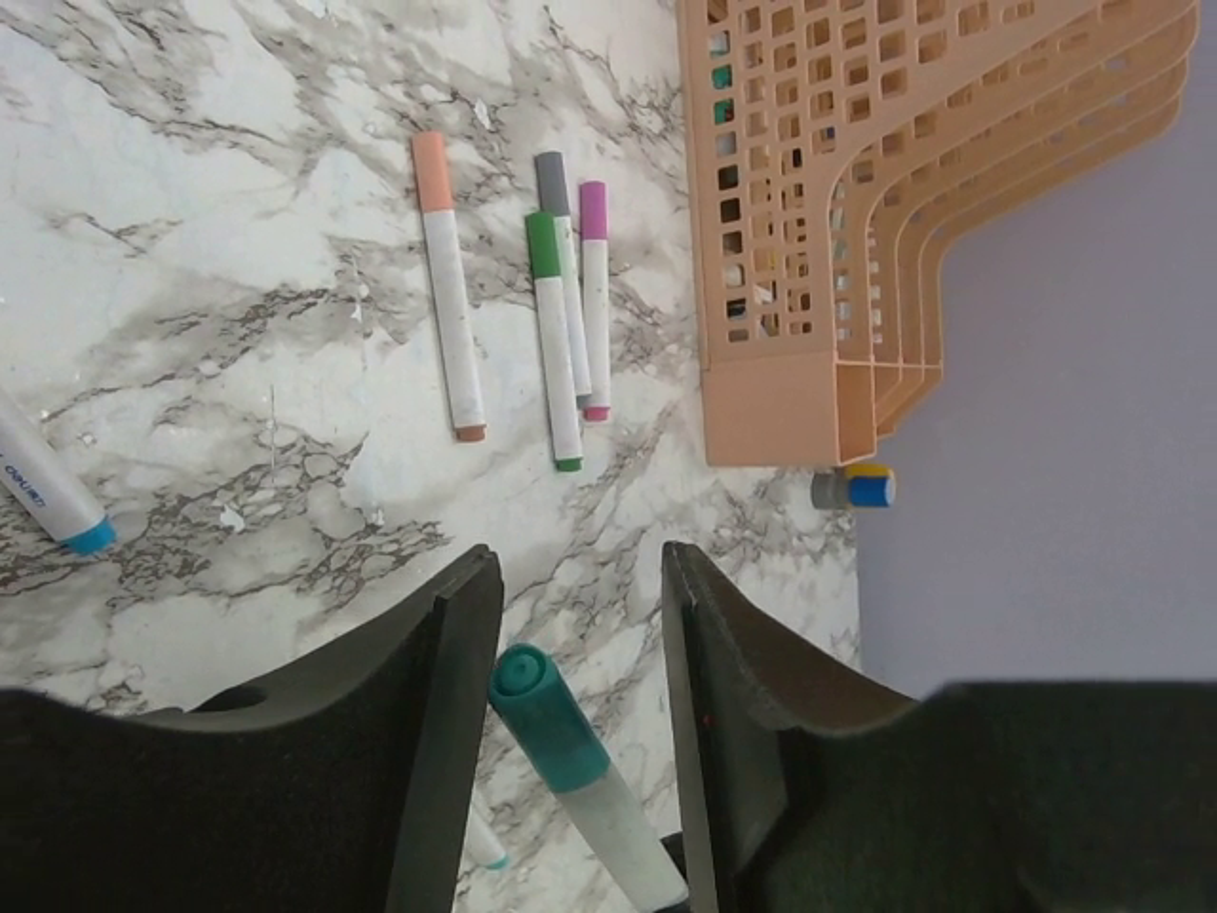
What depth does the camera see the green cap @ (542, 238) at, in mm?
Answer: 347 mm
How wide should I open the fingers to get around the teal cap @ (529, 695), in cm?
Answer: 1.1 cm
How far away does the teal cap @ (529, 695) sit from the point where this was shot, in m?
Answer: 0.121 m
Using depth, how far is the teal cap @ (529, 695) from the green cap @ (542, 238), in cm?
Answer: 26.8 cm
